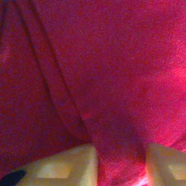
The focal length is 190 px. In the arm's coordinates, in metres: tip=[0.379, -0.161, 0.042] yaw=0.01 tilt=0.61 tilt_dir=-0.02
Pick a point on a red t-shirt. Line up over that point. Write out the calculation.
Red t-shirt: pixel (124, 65)
Going straight down, the gripper lands at: (118, 148)
Offset right in the picture ≈ 0.011 m
Offset up in the picture ≈ 0.040 m
Picture right, in the arm's axes = (cos(yaw), sin(yaw)) = (cos(0.01), sin(0.01)) = (1.000, 0.010)
Picture up, in the arm's axes = (-sin(yaw), cos(yaw)) = (-0.010, 1.000)
Move = offset right × picture right + offset up × picture up = 0.011 × (1.000, 0.010) + 0.040 × (-0.010, 1.000) = (0.011, 0.040) m
New position = tip + move = (0.379, -0.161) + (0.011, 0.040) = (0.390, -0.121) m
Length of the move = √(0.011² + 0.040²) = 0.041 m
Lined up before the move (within 0.02 m)? 0.041 ≥ 0.02, so no
